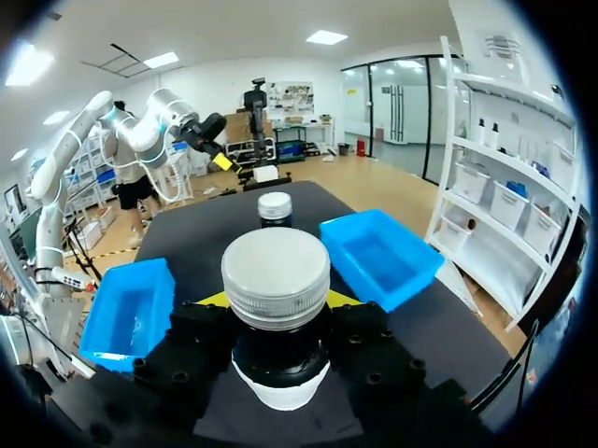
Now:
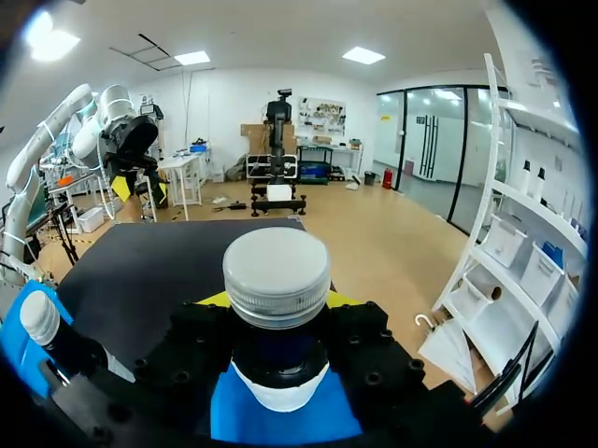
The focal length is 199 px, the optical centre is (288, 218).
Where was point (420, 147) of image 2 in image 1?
[388, 115]
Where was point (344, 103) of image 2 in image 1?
[310, 82]
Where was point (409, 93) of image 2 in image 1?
[372, 66]
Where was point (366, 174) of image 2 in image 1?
[340, 145]
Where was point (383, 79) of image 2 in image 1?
[346, 56]
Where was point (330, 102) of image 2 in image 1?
[297, 83]
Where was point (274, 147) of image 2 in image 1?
[256, 132]
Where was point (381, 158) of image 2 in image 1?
[352, 129]
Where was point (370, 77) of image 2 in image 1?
[333, 56]
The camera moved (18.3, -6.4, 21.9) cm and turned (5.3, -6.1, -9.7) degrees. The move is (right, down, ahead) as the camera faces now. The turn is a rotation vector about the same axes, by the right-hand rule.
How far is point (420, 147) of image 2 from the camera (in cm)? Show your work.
Same point in image 1: (388, 115)
Lens distortion: too large to triangulate
Estimated depth ≈ 299.7 cm
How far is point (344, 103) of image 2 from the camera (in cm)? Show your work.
Same point in image 1: (310, 82)
Lens distortion: too large to triangulate
Estimated depth ≈ 388.1 cm
